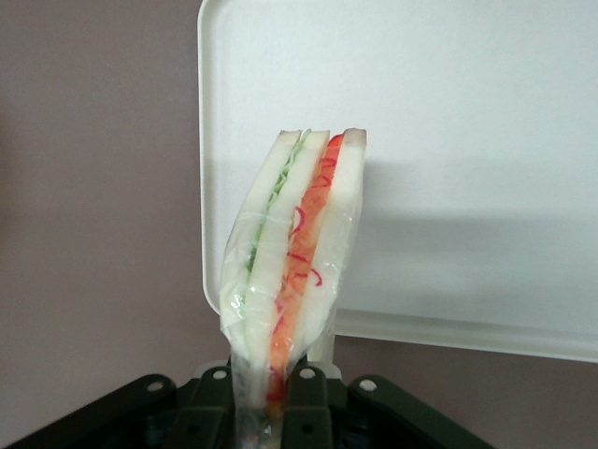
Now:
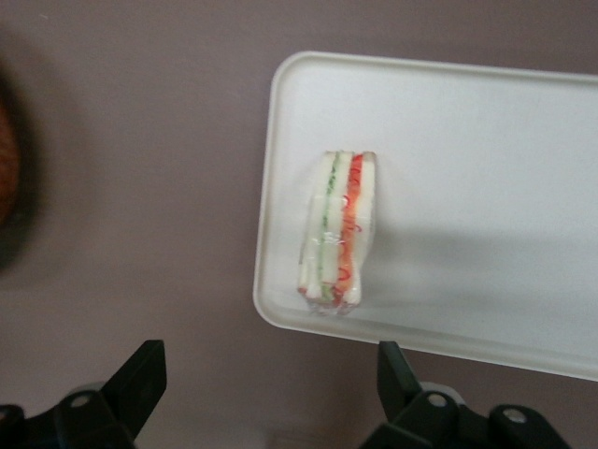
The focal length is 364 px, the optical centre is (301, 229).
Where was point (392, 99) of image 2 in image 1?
[351, 31]
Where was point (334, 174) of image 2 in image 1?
moved
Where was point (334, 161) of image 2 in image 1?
moved
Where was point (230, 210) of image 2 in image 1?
[170, 188]
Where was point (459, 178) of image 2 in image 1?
[441, 124]
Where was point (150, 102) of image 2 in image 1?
[64, 63]
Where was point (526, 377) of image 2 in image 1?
[542, 366]
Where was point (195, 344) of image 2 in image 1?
[149, 350]
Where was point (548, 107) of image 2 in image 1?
[551, 20]
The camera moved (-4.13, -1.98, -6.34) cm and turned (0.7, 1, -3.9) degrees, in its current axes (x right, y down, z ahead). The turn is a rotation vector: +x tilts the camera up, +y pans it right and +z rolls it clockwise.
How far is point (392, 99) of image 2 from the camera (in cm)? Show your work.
Match in image 1: (351, 31)
Lens distortion: small
Corrected for the turn = (351, 31) rotated by (-0.7, -1, 3.9) degrees = (357, 41)
Shift in y = 41 - 99 = -58 px
Pixels from centre = 41 - 229 = -188 px
Depth = (focal length * move down - pixels from centre * move ahead) / shift = (364 * (-1.98) - (-188) * (-6.34)) / (-58) = (-720.72 - 1191.92) / (-58) = -1912.64 / (-58) = 33.0 cm
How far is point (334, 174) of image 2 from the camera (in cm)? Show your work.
Match in image 1: it moved, so can't triangulate
Estimated depth: about 31.2 cm
